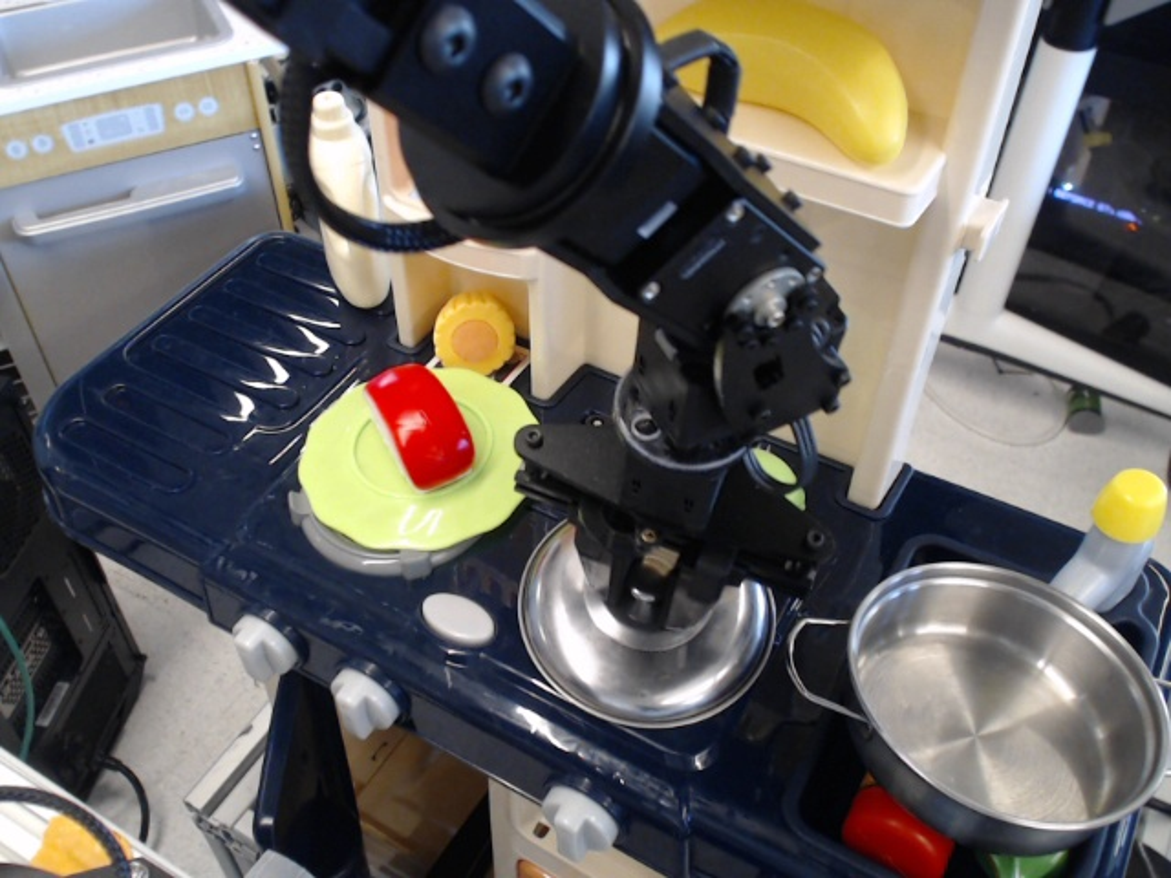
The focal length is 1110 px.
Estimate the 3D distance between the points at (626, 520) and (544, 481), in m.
0.029
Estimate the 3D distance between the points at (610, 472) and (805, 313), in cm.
11.1
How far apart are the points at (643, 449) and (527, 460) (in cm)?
6.2
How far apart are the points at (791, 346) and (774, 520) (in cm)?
9.3
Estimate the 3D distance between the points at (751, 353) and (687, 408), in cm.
3.2
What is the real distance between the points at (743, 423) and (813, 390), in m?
0.021
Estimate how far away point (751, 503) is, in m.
0.337
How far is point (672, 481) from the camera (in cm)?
31.4
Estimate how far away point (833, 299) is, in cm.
27.9
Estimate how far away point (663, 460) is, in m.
0.291
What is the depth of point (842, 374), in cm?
28.0
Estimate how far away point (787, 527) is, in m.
0.333
